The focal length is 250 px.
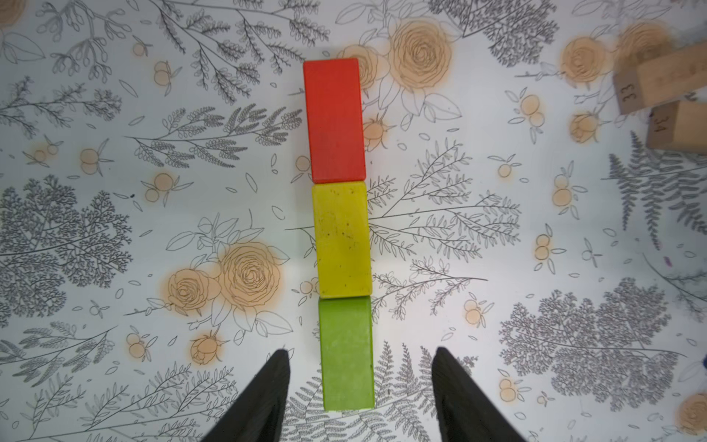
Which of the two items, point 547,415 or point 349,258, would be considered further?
point 547,415

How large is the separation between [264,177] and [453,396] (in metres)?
0.145

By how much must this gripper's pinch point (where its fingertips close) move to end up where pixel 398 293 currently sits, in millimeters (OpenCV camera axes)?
(28, -3, 73)

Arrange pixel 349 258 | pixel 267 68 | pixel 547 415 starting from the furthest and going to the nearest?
pixel 547 415
pixel 267 68
pixel 349 258

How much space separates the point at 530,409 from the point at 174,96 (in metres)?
0.312

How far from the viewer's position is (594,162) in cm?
16.5

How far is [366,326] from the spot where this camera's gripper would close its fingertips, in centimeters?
4.4

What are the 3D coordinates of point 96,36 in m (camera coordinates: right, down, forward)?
(-0.161, -0.106, 0.153)

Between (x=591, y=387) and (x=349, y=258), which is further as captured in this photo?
(x=591, y=387)

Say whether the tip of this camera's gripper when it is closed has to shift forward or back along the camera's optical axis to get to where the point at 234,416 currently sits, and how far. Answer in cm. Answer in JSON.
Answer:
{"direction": "back", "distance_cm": 3.0}

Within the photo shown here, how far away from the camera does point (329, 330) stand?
0.138 metres

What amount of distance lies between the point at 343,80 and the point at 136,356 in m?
0.215

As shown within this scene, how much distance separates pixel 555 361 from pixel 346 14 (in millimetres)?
260

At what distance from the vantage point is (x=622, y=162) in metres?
0.165

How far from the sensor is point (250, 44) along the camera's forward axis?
6.11 inches

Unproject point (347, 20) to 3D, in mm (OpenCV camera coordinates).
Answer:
(-6, -117, 155)

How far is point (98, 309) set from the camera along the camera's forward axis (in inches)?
6.52

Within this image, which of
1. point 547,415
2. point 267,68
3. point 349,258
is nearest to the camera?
point 349,258

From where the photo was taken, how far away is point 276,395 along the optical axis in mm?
84

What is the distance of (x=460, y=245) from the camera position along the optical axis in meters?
0.167

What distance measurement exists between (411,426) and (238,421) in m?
0.158

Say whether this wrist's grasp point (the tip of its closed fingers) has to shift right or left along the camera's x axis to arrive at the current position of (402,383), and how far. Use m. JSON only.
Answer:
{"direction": "right", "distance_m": 0.031}

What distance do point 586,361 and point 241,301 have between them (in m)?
0.243

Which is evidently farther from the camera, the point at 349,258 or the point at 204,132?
the point at 204,132

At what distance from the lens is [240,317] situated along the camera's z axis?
0.167 meters

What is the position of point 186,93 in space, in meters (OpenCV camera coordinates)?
(-0.108, -0.075, 0.157)

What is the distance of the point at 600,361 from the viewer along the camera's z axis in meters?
0.174
